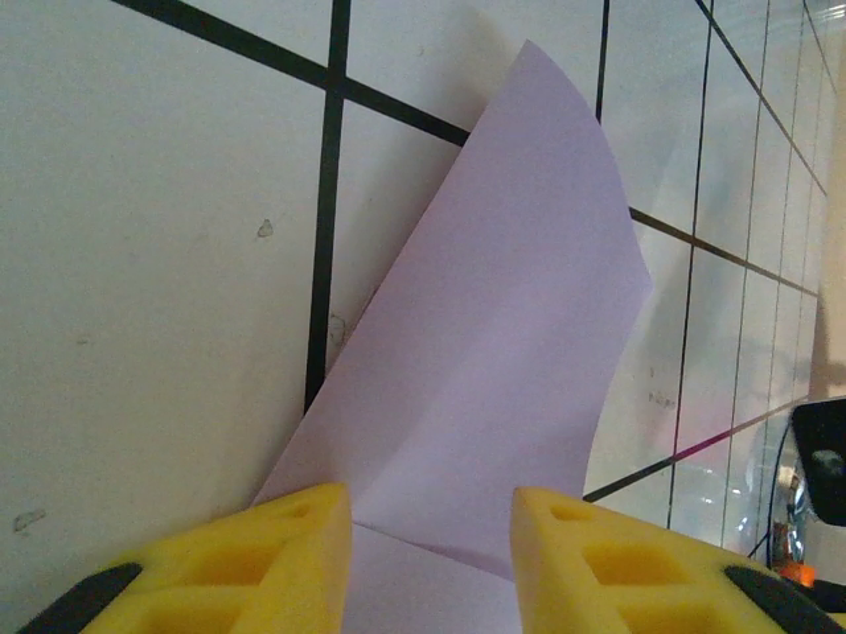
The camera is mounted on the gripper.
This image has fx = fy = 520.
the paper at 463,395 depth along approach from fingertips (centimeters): 3.4
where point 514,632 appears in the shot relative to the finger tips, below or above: below
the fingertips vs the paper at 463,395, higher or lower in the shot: lower
